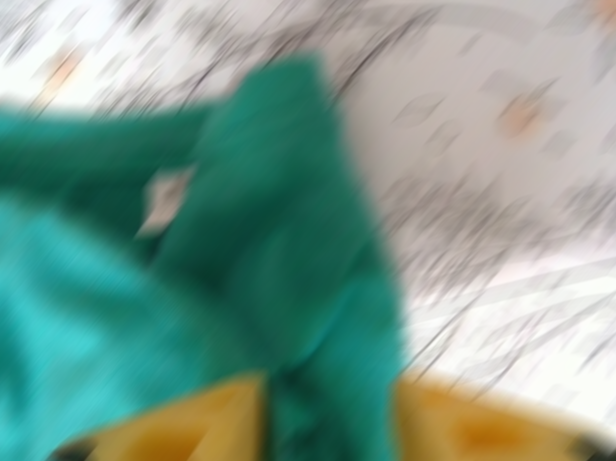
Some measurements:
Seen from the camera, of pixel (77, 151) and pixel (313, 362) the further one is pixel (77, 151).
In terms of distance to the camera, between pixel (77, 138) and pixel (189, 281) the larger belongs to pixel (77, 138).
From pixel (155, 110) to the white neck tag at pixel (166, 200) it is 3 cm.
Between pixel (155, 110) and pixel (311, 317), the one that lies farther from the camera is pixel (155, 110).
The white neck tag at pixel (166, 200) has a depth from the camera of 14 cm.
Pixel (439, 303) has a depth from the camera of 13 cm.
